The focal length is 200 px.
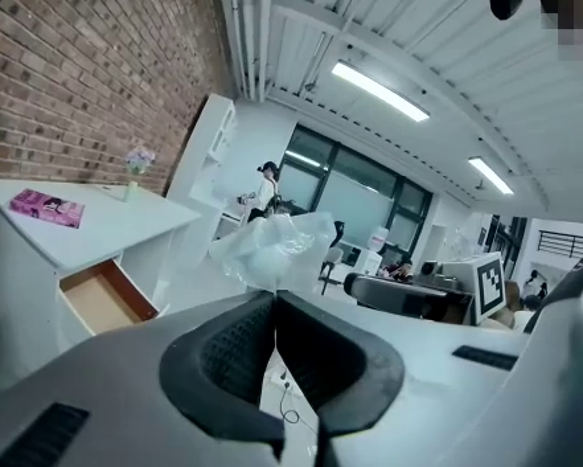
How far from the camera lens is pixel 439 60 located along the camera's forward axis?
1.357 metres

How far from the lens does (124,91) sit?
0.776 metres

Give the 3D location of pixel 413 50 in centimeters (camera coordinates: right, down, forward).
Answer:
(135.2, -182.7, 139.1)

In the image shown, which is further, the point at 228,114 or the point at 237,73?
the point at 237,73

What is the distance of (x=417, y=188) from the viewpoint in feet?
14.317

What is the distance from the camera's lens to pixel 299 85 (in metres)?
2.858

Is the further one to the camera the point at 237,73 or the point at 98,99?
the point at 237,73

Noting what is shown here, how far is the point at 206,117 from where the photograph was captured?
6.193 ft

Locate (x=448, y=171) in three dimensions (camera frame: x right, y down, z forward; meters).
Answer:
(3.560, -1.233, 3.739)

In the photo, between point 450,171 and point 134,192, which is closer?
point 134,192

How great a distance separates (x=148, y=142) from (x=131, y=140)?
9.20 inches

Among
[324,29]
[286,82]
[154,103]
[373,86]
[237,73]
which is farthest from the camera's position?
[286,82]

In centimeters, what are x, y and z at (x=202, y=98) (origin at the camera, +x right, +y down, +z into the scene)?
(-102.8, -154.7, 183.8)

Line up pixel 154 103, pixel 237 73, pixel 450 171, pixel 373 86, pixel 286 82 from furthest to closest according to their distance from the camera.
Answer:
pixel 450 171 > pixel 286 82 > pixel 237 73 > pixel 373 86 > pixel 154 103

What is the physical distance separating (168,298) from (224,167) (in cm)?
255.7

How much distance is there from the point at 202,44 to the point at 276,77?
1930 millimetres

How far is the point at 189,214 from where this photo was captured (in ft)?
4.523

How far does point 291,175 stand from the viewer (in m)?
3.910

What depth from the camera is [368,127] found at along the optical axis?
3.485m

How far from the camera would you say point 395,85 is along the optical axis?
2026 mm

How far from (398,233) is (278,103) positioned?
3.924m

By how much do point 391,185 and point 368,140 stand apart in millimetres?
1273

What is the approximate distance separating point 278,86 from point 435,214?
14.790 feet
